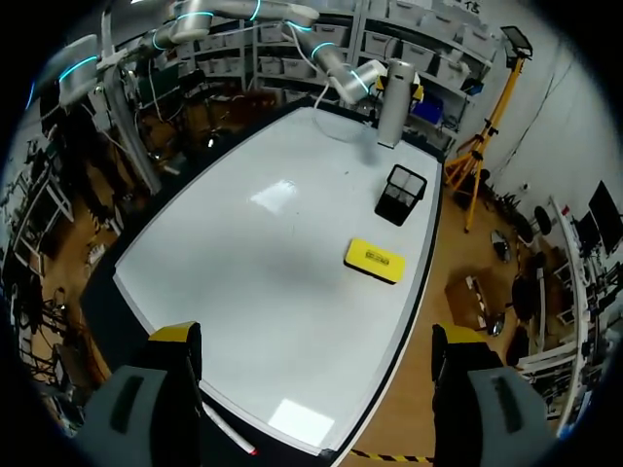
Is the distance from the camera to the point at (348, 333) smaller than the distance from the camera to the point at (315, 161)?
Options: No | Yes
Yes
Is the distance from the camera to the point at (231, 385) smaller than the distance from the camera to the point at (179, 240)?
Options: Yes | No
Yes
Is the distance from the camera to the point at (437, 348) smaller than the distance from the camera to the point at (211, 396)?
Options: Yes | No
Yes
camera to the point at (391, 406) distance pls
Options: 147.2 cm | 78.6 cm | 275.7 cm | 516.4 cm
78.6 cm
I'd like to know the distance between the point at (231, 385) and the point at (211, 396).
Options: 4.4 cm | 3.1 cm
4.4 cm
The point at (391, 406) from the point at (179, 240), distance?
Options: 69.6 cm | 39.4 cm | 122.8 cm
122.8 cm
